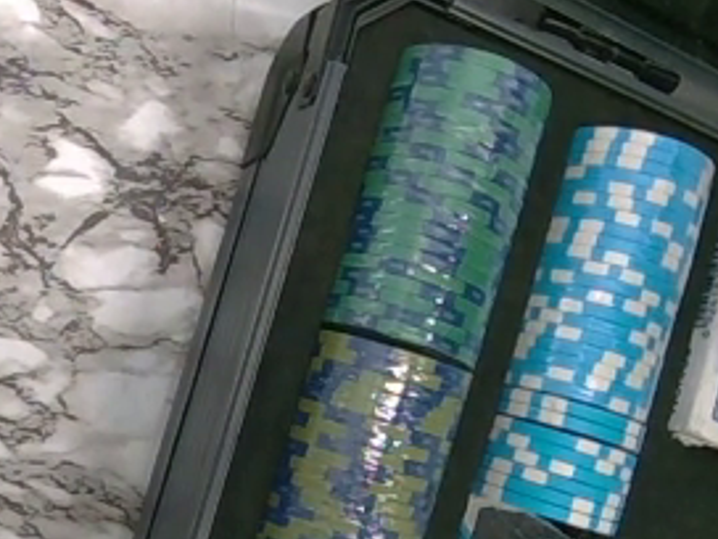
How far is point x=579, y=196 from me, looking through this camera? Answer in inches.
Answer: 10.5 in
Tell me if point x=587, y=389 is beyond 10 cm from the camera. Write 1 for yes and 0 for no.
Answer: 1
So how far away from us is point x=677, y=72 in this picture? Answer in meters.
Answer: 0.283 m
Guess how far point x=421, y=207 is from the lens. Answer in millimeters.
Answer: 239 mm
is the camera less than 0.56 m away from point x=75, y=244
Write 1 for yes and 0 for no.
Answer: 1
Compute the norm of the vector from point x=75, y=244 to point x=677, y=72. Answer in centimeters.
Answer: 16.0 cm
